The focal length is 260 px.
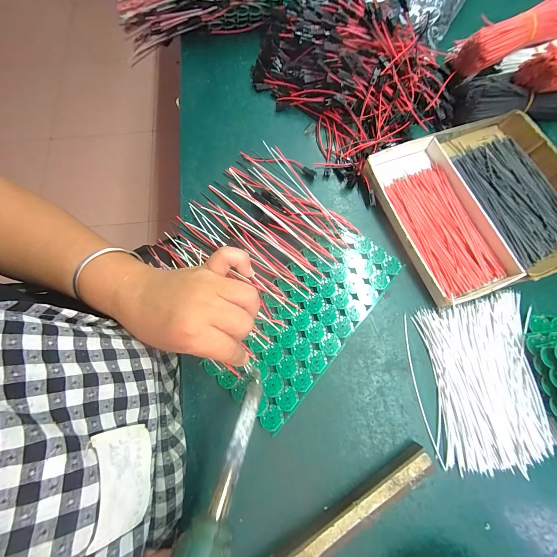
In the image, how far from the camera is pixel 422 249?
10.96 inches

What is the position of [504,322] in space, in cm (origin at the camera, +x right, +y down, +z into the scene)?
(23.1, 4.5, 26.3)

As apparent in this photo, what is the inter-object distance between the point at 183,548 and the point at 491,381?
28.5 cm

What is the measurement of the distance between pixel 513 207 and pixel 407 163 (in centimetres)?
12.6

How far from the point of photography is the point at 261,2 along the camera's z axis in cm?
34.7

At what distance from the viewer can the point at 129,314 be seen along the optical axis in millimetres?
206

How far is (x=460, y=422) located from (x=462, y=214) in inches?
8.58

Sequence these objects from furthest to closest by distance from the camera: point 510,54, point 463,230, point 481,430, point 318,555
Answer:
point 510,54 > point 463,230 > point 481,430 > point 318,555

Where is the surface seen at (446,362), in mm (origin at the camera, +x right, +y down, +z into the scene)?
(166, 83, 252)

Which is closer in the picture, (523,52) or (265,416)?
(265,416)

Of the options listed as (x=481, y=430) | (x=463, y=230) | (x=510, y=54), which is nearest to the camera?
(x=481, y=430)

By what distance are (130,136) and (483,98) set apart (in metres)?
1.484

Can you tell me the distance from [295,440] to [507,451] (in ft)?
0.628

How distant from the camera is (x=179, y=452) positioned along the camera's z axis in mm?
225

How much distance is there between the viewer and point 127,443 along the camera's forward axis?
169 millimetres

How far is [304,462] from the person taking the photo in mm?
239

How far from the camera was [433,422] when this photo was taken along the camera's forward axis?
0.801 ft

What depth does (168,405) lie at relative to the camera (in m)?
0.251

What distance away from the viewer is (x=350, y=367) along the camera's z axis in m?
0.259

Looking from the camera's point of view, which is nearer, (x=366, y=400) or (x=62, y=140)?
(x=366, y=400)

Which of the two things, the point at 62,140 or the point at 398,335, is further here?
the point at 62,140

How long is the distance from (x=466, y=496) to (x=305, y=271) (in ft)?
0.816

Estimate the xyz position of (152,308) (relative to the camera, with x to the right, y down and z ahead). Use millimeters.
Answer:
(-97, 23, 198)
